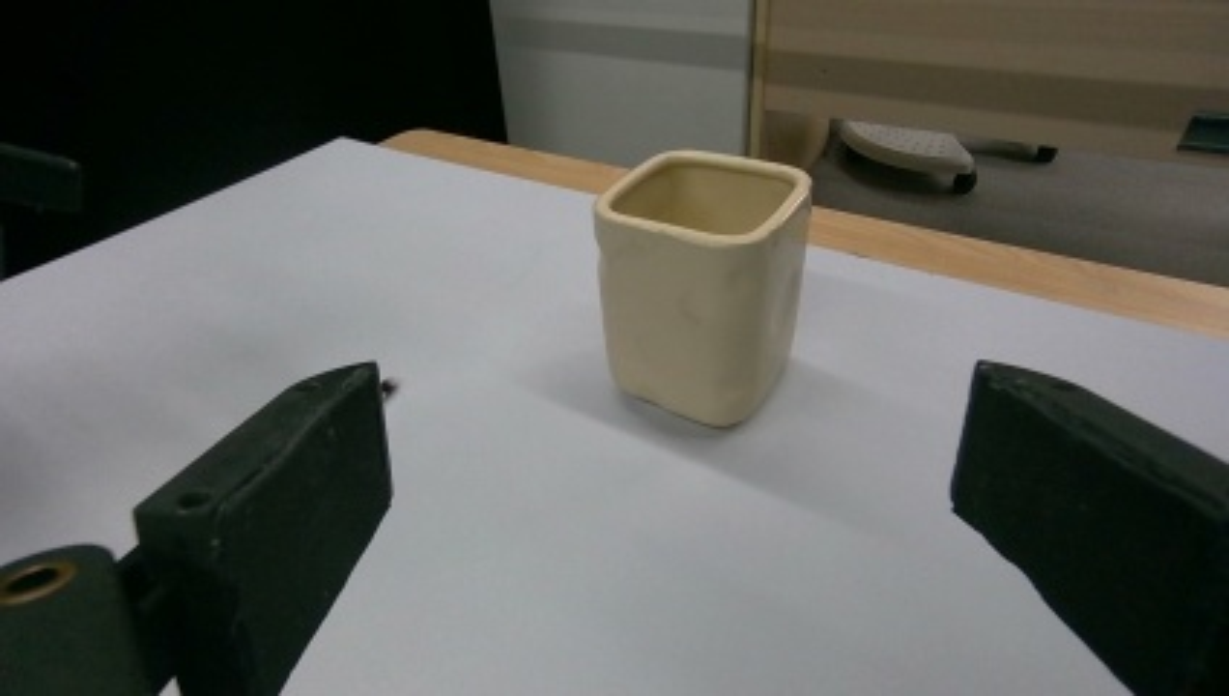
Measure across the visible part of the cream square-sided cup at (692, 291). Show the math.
Real size: about 12.7 cm
Opposite edges: (677, 412), (709, 156)
Size in the image = sqrt((709 - 677)^2 + (412 - 156)^2) = 258 px
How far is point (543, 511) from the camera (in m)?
0.281
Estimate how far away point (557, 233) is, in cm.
48.2
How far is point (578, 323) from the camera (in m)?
0.389
